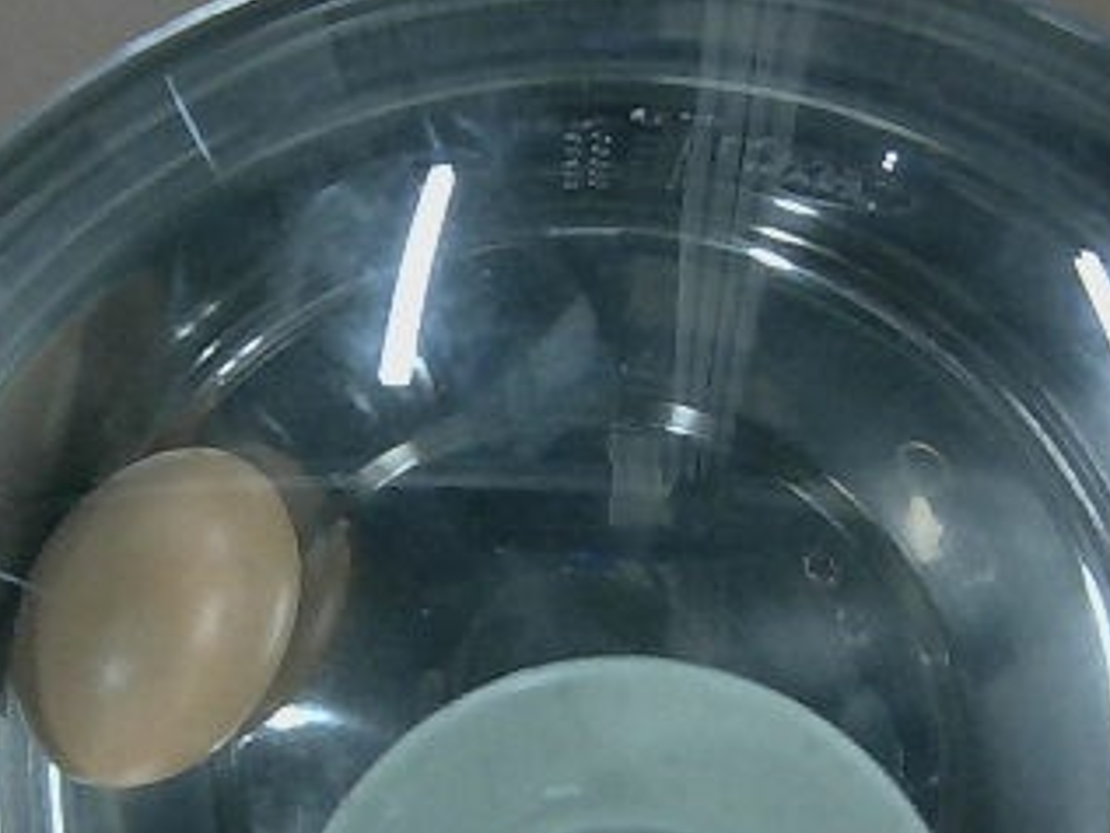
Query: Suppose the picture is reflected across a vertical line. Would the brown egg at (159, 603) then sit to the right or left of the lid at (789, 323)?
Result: right
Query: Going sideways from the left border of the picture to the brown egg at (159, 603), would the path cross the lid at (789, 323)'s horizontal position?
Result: no
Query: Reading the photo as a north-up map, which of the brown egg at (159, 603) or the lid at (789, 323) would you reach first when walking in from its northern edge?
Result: the lid
